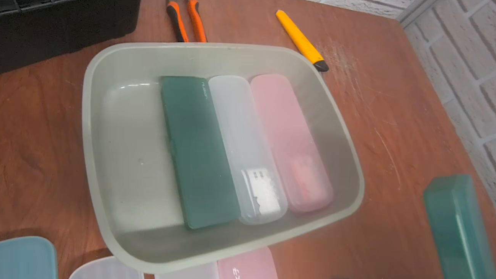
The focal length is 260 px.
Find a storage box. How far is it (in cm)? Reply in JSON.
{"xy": [131, 177], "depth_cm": 32.0}
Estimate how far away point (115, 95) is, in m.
0.354
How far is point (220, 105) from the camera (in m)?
0.389
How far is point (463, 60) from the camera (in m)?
0.612
